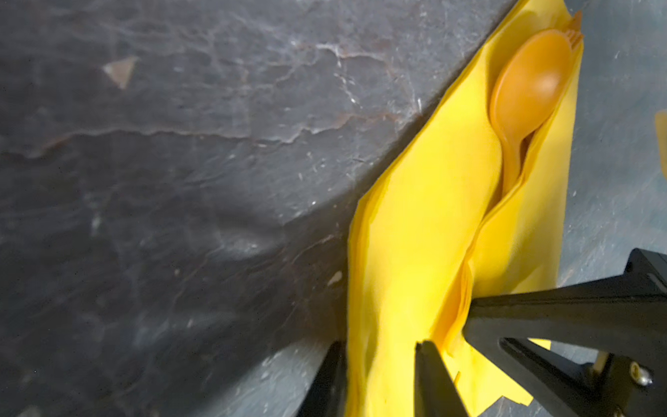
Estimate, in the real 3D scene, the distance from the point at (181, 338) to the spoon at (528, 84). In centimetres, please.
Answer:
14.3 cm
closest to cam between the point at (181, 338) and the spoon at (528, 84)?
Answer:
the point at (181, 338)
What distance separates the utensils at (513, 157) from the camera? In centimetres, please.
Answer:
13.7 cm
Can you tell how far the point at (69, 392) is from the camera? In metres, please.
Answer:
0.084 m
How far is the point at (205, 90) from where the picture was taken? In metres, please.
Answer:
0.080 m
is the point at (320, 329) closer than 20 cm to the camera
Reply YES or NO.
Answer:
YES
